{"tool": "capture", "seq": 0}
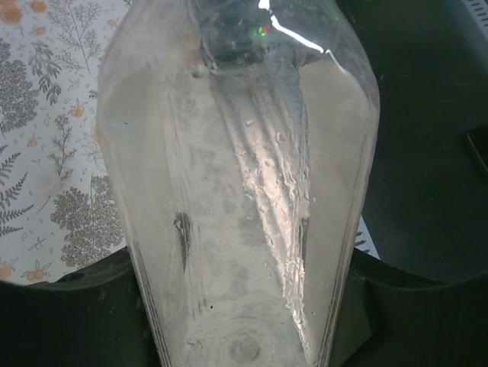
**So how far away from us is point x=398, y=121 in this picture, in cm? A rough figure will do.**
approximately 43 centimeters

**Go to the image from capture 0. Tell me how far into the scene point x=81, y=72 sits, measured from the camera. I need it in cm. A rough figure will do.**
approximately 41 centimeters

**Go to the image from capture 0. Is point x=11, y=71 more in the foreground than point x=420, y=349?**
no

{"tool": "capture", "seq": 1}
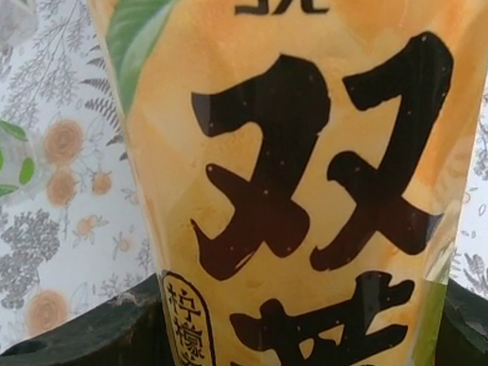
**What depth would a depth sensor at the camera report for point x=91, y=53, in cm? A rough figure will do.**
approximately 45 centimeters

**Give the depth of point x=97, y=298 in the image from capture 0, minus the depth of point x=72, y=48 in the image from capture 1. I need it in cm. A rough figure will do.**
-40 centimeters

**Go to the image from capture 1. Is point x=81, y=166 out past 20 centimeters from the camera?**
yes

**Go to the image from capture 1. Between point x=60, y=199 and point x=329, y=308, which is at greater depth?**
point x=60, y=199

